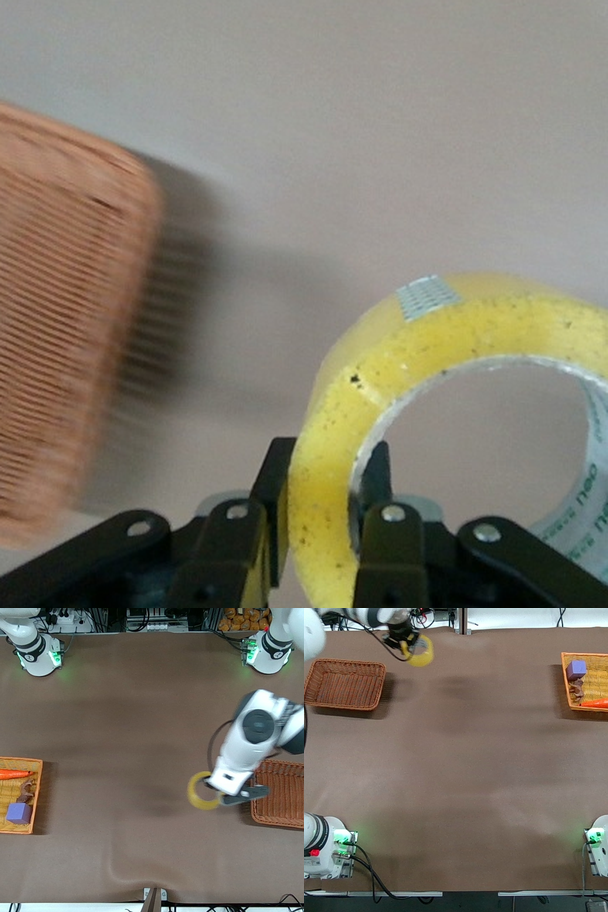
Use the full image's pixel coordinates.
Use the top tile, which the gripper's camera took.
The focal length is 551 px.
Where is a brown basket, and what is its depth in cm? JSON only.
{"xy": [4, 294], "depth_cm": 36.7}
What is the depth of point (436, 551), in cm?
11.3
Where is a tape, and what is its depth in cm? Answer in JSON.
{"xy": [500, 325], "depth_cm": 12.8}
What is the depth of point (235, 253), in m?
0.368
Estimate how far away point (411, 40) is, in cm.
35.9
